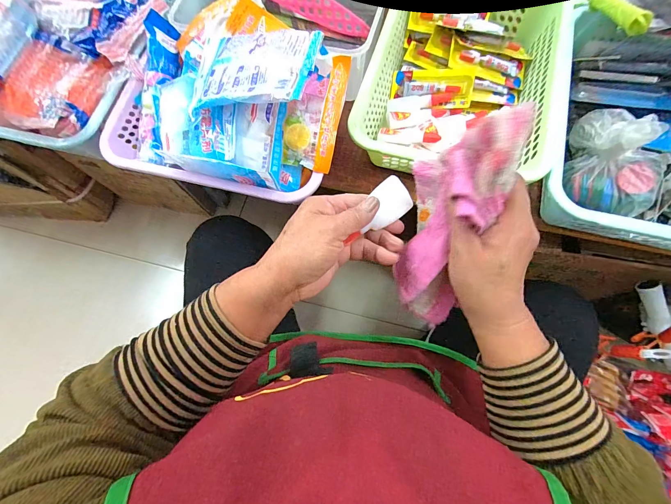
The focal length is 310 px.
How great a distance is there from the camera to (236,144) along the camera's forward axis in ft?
1.266

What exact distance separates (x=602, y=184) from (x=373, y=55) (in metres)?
0.337

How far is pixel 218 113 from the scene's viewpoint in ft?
1.267

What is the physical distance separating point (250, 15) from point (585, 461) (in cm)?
59.8

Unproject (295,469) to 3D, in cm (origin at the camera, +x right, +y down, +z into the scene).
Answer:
(-2.1, 11.0, 16.0)

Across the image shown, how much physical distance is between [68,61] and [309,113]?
0.355m

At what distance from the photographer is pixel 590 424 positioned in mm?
256

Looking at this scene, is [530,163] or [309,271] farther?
[530,163]

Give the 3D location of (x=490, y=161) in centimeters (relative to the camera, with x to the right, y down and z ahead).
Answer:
(11.9, -6.9, 24.1)

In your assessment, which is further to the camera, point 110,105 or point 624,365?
point 624,365

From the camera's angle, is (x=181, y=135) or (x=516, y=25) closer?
(x=181, y=135)

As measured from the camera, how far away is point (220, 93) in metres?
0.355

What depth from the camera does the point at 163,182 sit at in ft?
2.783

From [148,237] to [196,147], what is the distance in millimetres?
798

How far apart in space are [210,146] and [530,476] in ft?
1.425

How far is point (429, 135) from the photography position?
44.8 centimetres

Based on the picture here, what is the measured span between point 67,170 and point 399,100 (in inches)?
33.95

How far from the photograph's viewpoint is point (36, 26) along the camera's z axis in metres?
0.438

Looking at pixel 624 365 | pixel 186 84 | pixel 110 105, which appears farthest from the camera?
pixel 624 365

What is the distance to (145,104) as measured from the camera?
1.463ft

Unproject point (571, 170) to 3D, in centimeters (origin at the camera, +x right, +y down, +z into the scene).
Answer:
(30.4, -10.5, 40.6)

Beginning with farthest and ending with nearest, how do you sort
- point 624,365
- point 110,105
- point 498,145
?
point 624,365
point 110,105
point 498,145

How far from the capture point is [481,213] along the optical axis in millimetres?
257
